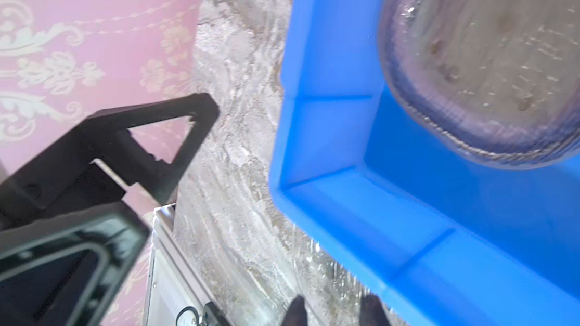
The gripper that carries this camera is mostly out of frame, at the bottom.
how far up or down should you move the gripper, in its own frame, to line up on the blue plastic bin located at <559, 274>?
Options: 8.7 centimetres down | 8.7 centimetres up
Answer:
8.7 centimetres down
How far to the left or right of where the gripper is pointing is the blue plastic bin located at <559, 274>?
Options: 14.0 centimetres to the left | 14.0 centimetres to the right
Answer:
14.0 centimetres to the right
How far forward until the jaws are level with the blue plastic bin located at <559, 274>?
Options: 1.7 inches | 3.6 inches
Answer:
3.6 inches
